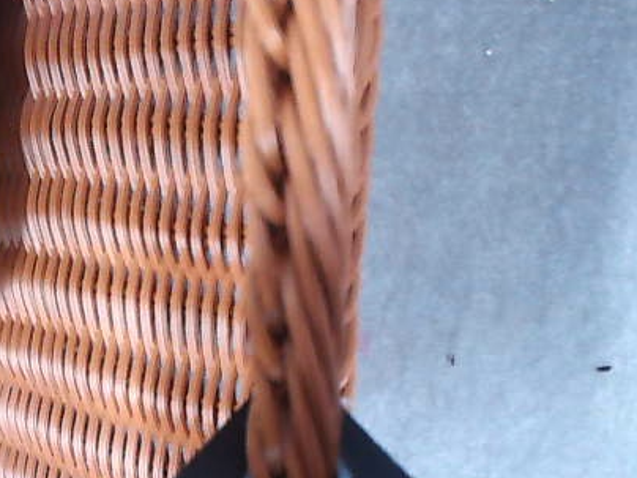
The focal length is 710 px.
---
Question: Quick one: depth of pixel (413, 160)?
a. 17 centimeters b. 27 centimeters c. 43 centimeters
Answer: b

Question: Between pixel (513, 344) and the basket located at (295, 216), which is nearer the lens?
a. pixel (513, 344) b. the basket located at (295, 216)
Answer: b

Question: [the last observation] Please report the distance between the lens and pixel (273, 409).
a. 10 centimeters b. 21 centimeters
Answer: a

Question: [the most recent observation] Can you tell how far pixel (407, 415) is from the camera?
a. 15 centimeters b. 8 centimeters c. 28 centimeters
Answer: c

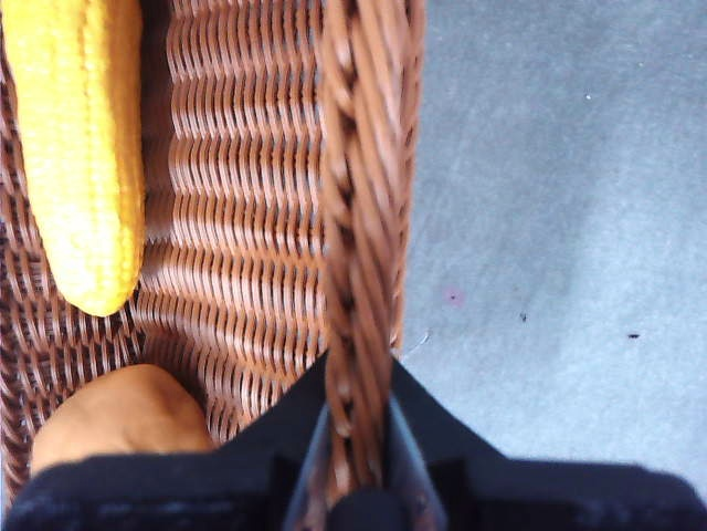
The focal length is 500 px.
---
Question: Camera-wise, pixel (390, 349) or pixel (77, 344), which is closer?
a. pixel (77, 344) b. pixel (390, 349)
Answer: b

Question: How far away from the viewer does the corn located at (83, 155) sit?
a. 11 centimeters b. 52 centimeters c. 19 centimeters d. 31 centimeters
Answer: c

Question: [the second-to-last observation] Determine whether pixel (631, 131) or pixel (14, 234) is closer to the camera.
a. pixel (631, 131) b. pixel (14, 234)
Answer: b

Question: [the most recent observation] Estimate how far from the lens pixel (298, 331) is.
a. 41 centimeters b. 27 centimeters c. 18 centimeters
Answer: c

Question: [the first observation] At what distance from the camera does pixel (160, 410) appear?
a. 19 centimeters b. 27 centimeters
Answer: a

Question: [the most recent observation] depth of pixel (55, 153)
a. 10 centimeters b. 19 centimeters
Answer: b

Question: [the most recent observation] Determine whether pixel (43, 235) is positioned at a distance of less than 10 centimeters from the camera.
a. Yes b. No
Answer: b

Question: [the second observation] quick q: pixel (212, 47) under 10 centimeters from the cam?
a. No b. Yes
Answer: a

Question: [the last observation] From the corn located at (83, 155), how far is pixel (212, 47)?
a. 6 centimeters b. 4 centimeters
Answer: a

